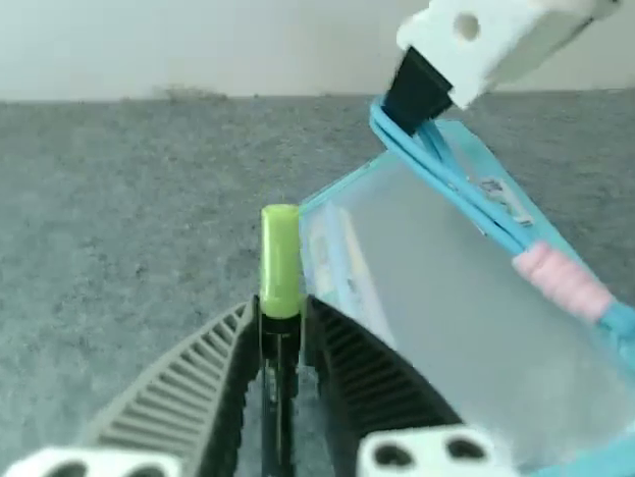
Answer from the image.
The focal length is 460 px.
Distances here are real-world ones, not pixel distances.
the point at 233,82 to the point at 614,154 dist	36.7 centimeters
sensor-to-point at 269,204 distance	32.8 centimeters
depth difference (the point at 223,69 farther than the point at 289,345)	29.6 centimeters
